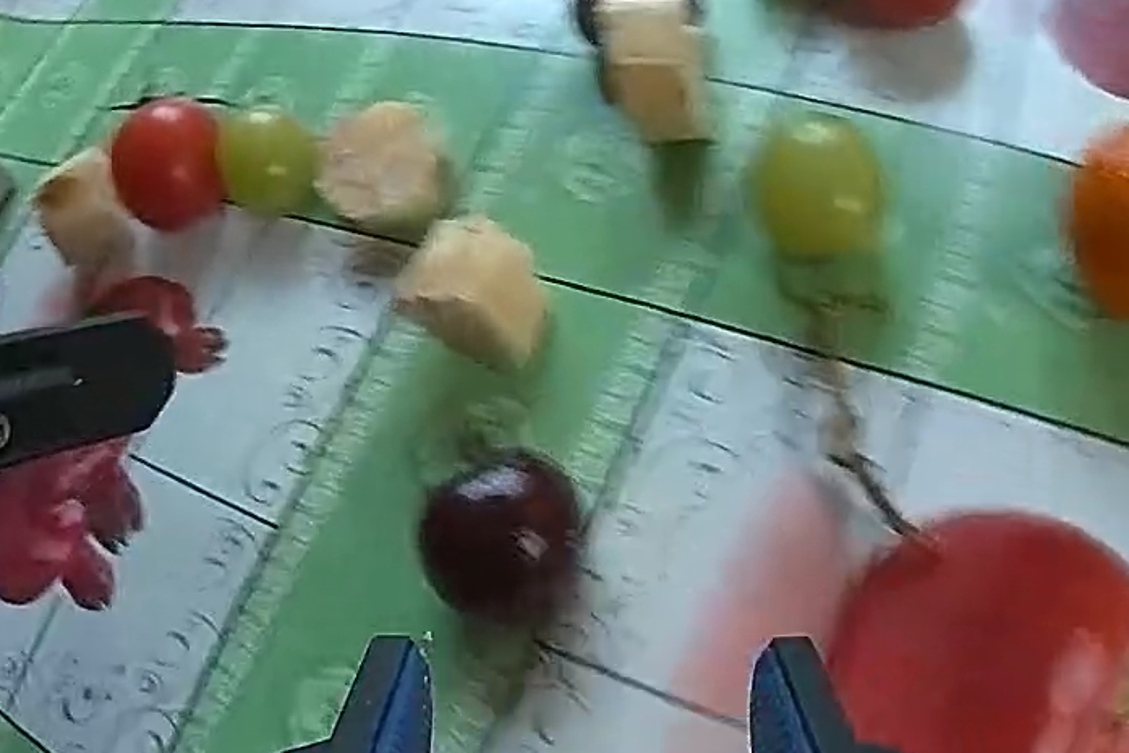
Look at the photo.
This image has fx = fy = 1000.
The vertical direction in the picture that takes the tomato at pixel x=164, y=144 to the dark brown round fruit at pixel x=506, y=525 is down.
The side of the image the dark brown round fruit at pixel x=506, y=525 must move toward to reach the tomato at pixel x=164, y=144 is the left.
